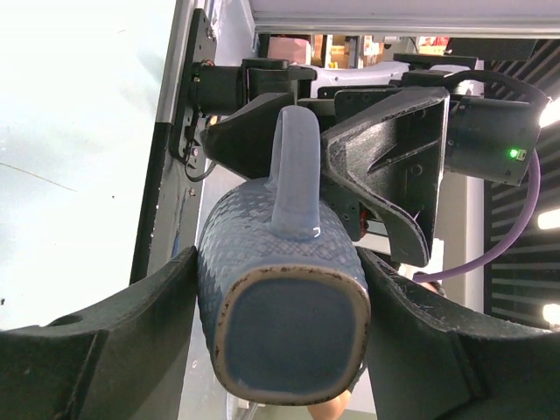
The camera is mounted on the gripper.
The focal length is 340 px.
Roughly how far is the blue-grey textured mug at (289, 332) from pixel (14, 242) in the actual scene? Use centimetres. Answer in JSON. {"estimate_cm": 20.6}
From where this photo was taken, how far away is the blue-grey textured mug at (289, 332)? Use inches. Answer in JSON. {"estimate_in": 3.6}
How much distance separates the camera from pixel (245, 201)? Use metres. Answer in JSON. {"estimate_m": 0.120}
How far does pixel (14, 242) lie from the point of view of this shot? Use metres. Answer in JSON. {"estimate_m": 0.210}
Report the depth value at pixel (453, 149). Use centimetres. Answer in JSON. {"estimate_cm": 23.2}
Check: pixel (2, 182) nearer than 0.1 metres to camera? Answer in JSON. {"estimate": false}
